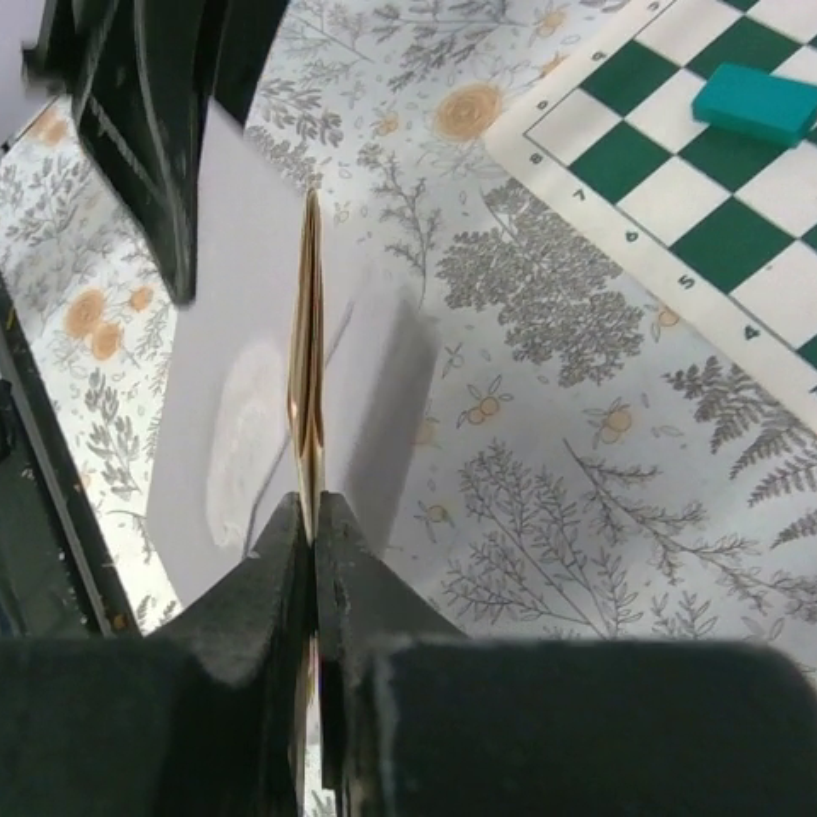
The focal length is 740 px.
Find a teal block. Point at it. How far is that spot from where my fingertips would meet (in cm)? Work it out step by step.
Where the fingertips would meet: at (314, 507), depth: about 14.9 cm
Teal block: at (765, 106), depth: about 32.8 cm
Forward = object depth - fingertip depth = 32.8 - 14.9 = 17.9 cm
Right of the fingertips: about 20.2 cm
Down from the fingertips: about -15.8 cm
Total distance = sqrt(forward^2 + right^2 + down^2) = sqrt(17.9^2 + 20.2^2 + (-15.8)^2) = 31.3 cm
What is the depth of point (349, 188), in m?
0.458
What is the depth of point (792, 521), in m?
0.282
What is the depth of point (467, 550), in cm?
34.2
